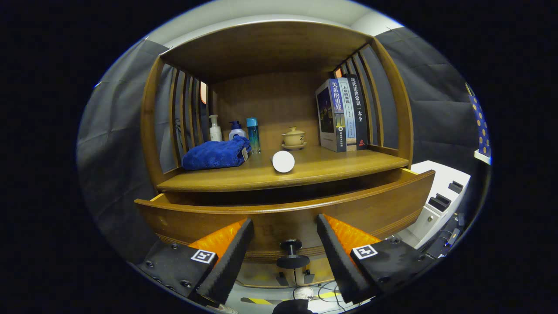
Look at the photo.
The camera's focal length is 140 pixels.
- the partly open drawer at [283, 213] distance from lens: 14.5 cm.
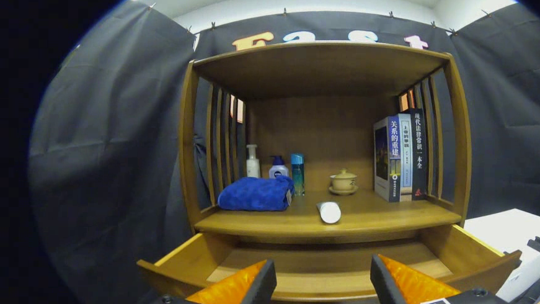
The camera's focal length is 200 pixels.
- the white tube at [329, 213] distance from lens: 34.1 cm.
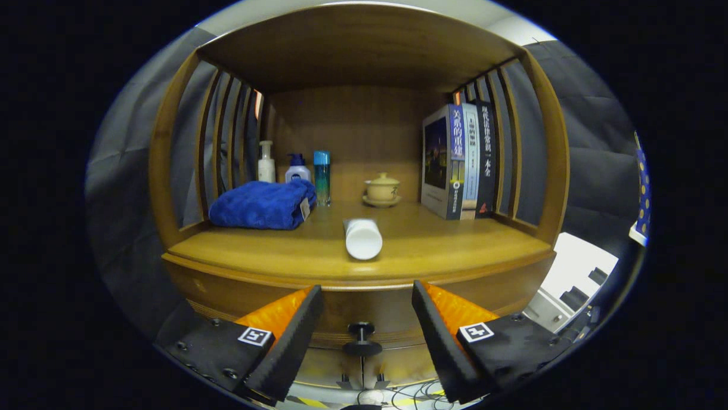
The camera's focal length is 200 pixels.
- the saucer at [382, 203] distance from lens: 44.3 cm.
